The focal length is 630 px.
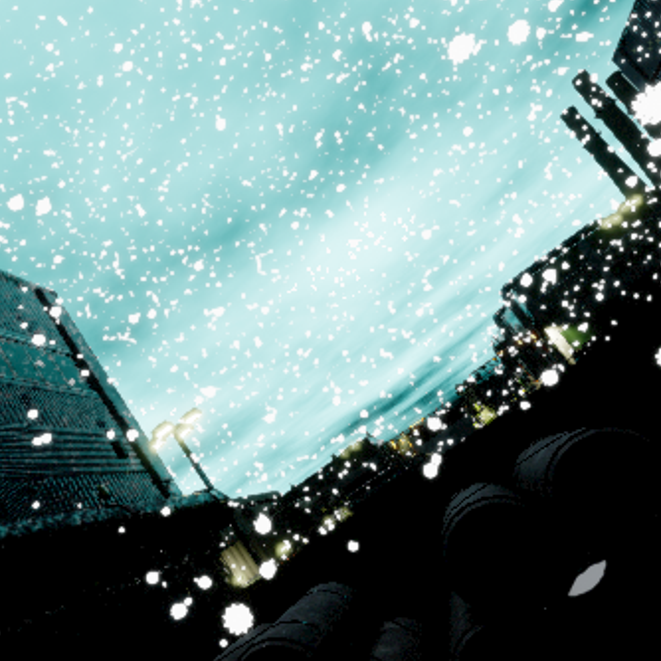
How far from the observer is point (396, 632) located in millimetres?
6071

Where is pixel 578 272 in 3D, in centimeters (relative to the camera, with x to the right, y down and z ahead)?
(2732, -558, 7560)

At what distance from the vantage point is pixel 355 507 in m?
17.9

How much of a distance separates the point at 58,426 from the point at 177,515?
400 centimetres

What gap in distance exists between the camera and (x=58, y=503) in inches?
516

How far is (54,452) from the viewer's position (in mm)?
14459

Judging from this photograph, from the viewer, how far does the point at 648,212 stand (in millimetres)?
75506

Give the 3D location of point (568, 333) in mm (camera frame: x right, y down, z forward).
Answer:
(26303, 1130, 74303)

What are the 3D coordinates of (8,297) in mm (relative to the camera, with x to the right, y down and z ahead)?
(-9377, -854, 18145)

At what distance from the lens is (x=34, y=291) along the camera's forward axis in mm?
20037

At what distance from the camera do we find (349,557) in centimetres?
1140

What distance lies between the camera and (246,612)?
234 cm

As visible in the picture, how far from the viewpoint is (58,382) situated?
686 inches
